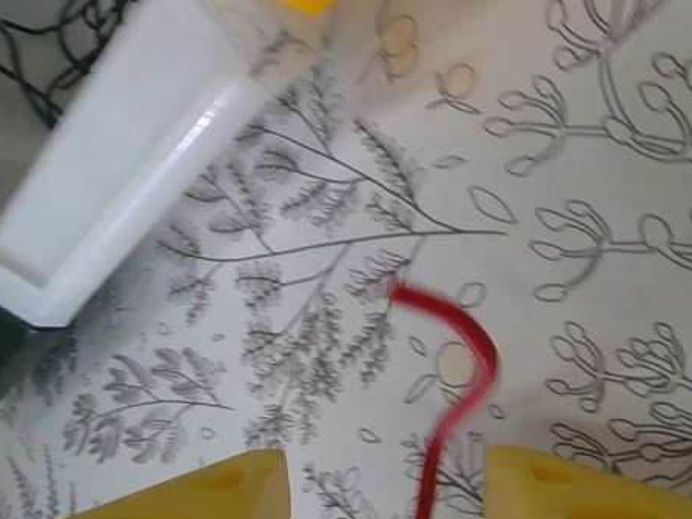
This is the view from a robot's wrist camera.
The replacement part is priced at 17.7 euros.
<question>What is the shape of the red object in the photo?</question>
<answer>The red object is long and thin, with a curved, hook-like upper end.</answer>
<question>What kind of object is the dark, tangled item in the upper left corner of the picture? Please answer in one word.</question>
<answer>Cable</answer>
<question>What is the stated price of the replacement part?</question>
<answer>The stated price of the replacement part is 17.7 euros.</answer>
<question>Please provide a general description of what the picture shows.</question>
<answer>The picture shows a close view of a pale surface printed with dark botanical line drawings, on which there are a curved red object and a white container, with yellow gripper fingers visible at the bottom edge.</answer>
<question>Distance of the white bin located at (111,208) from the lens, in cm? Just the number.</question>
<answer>13.9</answer>
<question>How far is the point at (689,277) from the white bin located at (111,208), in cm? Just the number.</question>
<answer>11.8</answer>
